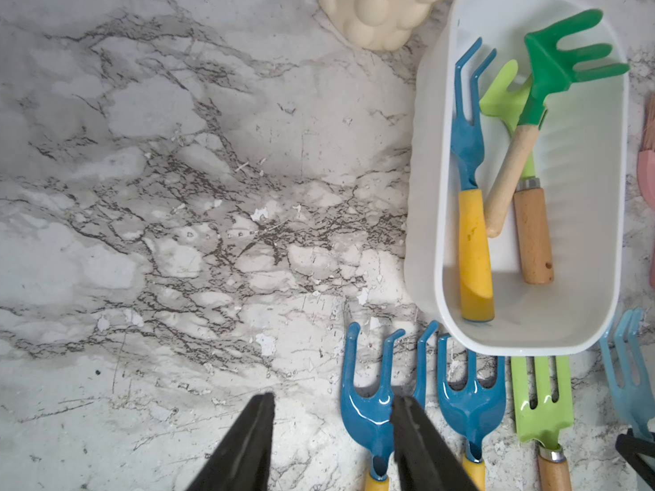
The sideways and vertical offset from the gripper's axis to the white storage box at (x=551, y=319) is 0.179 metres to the right and 0.076 metres down.
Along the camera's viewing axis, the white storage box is 0.244 metres out.
